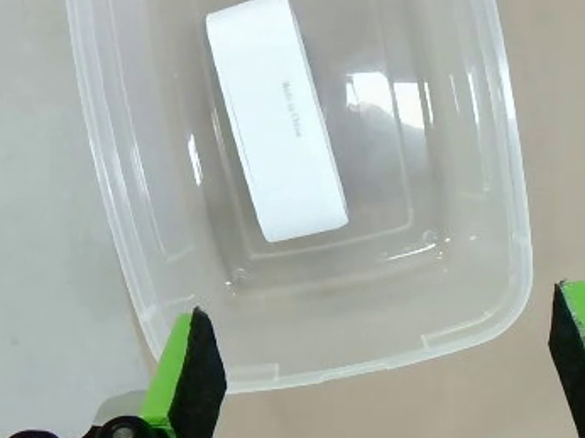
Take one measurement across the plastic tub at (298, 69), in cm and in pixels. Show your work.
Physical size ≈ 21.7 cm
Opposite edges: (85, 110), (499, 31)
Size in pixels = √((499 - 85)² + (110 - 31)²) = 421 px
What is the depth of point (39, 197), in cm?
114.9
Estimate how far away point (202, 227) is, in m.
0.40
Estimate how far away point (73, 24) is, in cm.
29.2
